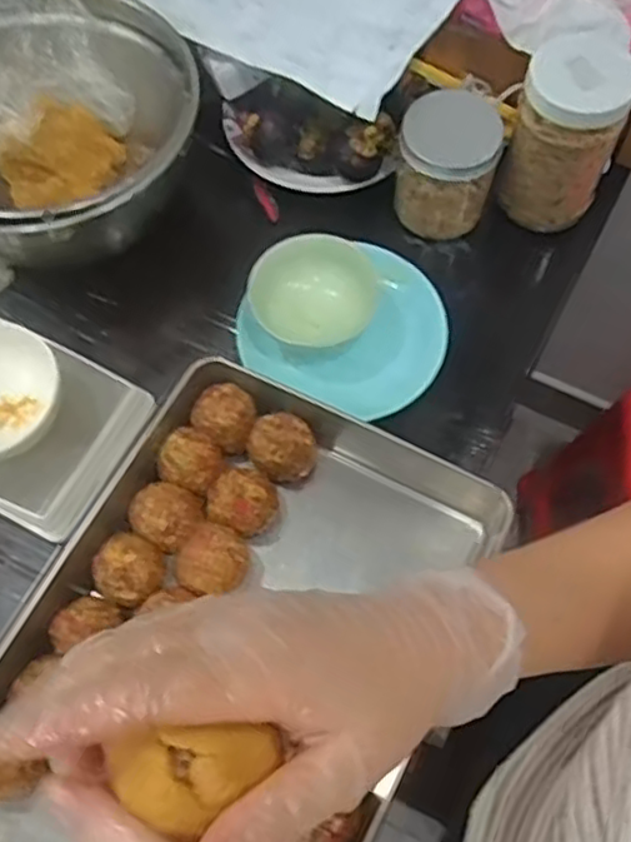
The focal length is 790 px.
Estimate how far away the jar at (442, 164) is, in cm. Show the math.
Edges: (449, 88), (449, 240)
Physical size ≈ 13.5 cm
Size in pixels = 240 - 88 = 152 px
Depth = focal length · physical size / size in pixels = 790 · 13.5 / 152 = 70.2 cm
